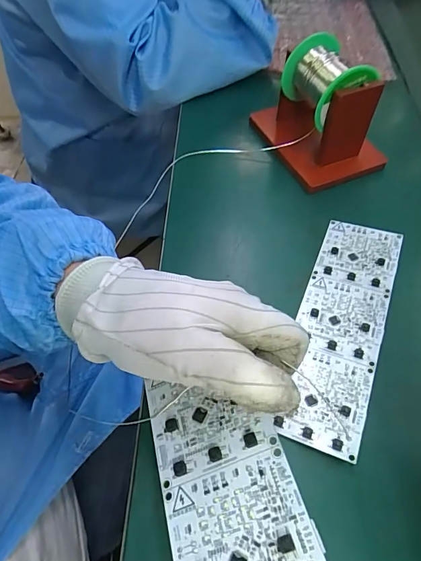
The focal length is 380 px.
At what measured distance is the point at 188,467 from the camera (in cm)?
20.2

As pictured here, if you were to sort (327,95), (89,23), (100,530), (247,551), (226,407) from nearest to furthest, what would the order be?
(247,551) < (226,407) < (327,95) < (100,530) < (89,23)

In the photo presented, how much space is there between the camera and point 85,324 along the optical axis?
0.193 meters

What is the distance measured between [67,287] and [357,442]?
0.695ft

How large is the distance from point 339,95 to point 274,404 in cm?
29.2

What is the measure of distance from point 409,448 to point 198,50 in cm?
48.3

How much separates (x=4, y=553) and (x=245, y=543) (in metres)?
0.183

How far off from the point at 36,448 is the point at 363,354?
0.283 meters

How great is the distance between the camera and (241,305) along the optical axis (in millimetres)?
196

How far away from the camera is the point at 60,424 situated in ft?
1.178

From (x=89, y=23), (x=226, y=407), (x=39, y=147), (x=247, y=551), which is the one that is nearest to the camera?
(x=247, y=551)

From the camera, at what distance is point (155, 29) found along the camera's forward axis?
46.9 cm

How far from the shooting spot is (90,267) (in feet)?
0.731

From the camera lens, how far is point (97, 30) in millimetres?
446

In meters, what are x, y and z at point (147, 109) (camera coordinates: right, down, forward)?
(-0.083, -0.224, 0.503)

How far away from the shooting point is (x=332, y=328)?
30.7 cm

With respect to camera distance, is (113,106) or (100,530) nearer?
(100,530)

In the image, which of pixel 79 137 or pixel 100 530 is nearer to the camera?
pixel 100 530

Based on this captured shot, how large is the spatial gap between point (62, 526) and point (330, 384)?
24.4cm

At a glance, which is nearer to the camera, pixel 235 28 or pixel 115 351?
pixel 115 351

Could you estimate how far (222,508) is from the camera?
18.5 centimetres

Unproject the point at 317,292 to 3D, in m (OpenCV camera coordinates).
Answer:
(0.092, 0.010, 0.330)

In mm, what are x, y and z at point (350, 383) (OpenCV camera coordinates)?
(102, 75, 280)
